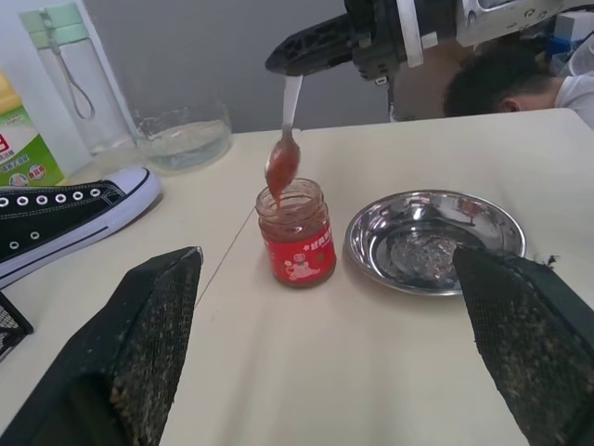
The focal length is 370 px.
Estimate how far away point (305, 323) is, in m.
0.285
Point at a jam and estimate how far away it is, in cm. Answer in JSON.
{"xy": [295, 229], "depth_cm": 27.7}
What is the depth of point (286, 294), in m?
0.315
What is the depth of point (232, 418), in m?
0.233
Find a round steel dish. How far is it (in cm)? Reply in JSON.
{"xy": [403, 239], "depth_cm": 33.0}
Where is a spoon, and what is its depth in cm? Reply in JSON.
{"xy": [281, 167], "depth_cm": 27.7}
